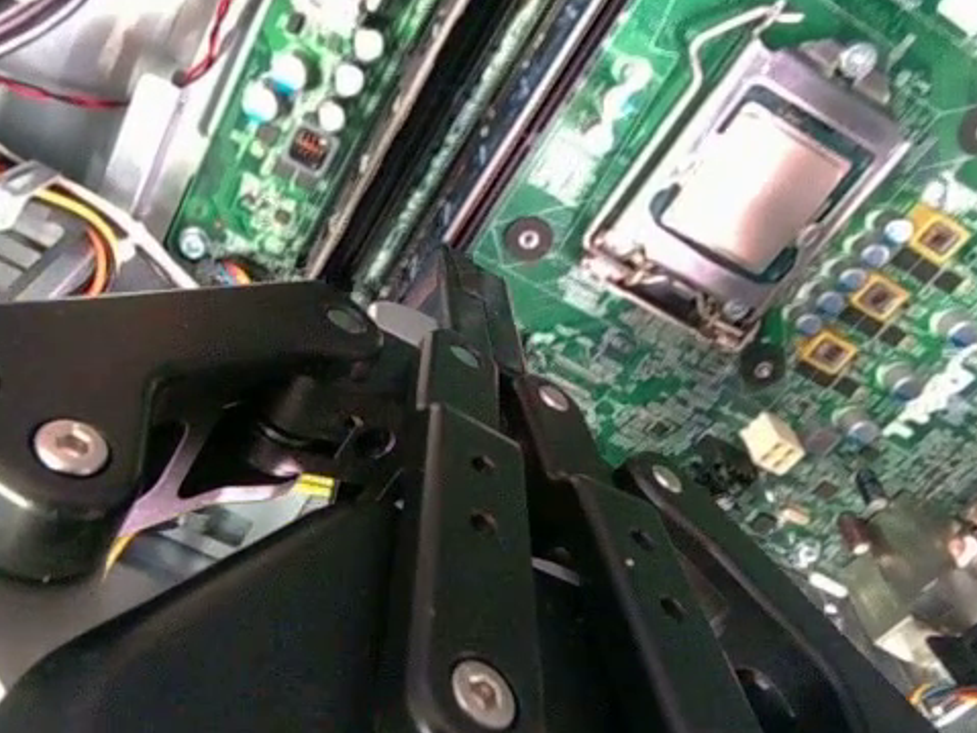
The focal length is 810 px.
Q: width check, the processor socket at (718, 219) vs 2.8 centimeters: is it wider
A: yes
